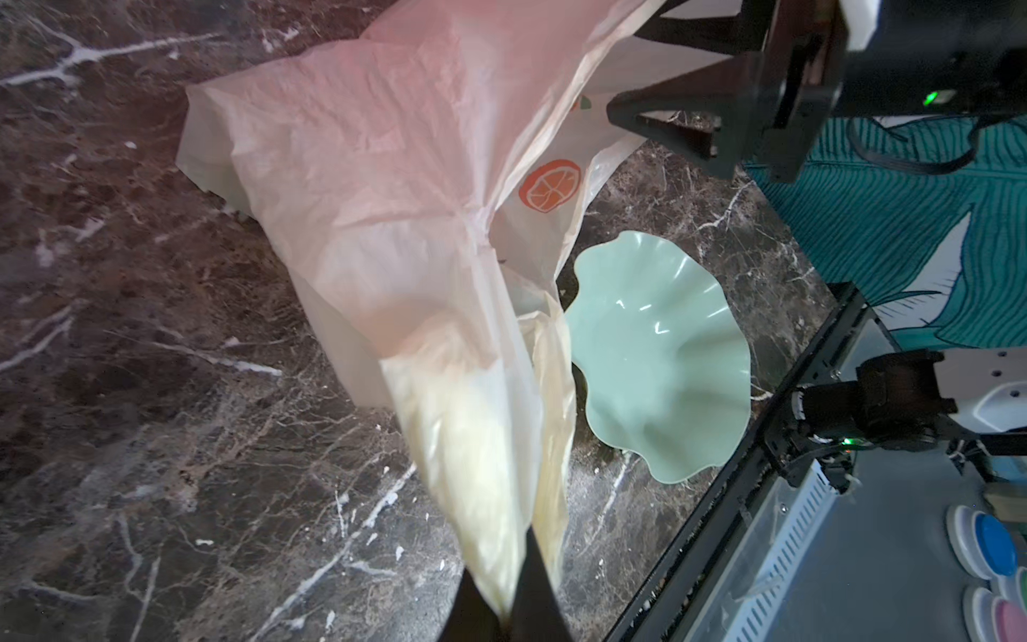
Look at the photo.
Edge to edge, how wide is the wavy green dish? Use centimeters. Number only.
18.0

